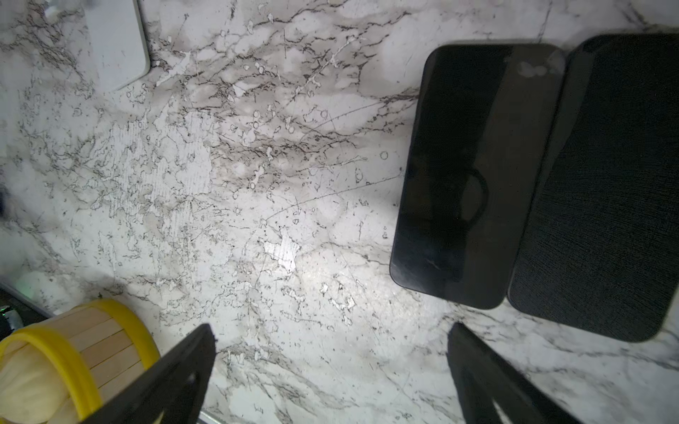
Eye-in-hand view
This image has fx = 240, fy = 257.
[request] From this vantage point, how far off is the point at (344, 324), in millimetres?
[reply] About 188 mm.
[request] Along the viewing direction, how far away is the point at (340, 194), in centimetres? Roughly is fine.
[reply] About 18 cm.
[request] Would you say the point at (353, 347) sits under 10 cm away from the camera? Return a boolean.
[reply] False
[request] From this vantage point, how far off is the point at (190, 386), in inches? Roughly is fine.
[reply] About 3 in.
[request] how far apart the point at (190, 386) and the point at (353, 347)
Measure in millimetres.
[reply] About 134 mm.
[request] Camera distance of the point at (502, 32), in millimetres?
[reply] About 140 mm.
